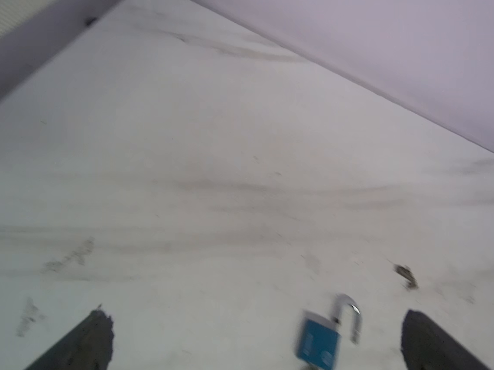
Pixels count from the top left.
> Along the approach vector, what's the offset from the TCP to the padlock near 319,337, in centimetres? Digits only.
12.6
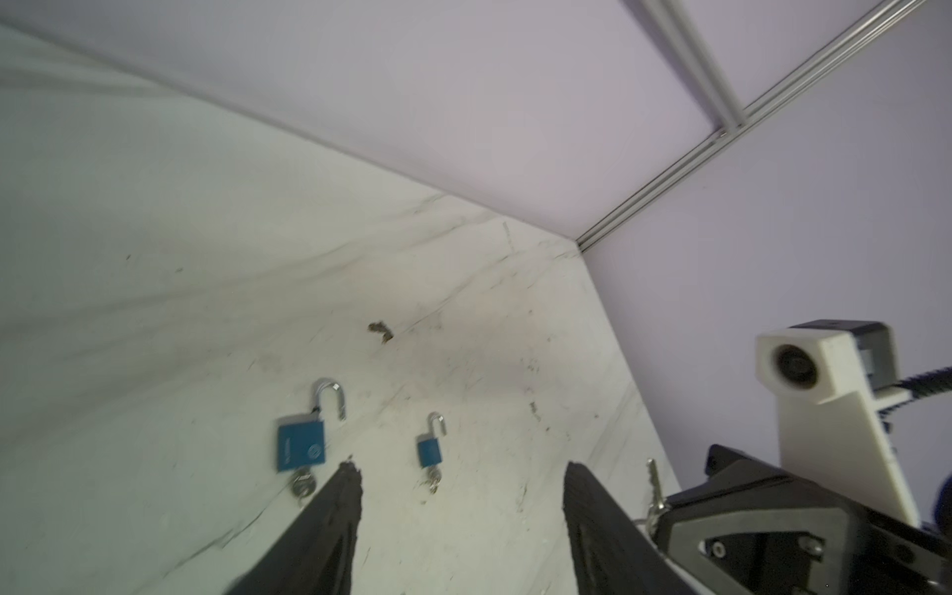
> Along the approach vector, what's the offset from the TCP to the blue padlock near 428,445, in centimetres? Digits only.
19.4
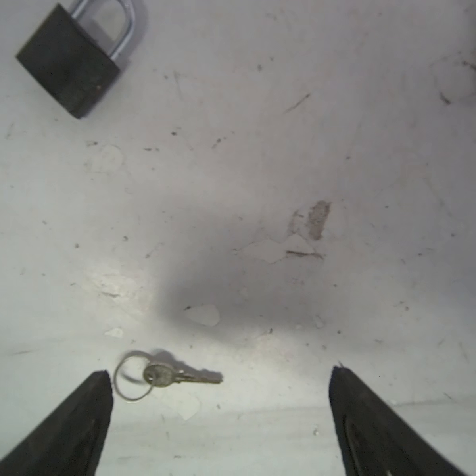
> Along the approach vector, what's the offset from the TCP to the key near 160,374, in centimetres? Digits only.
3.0
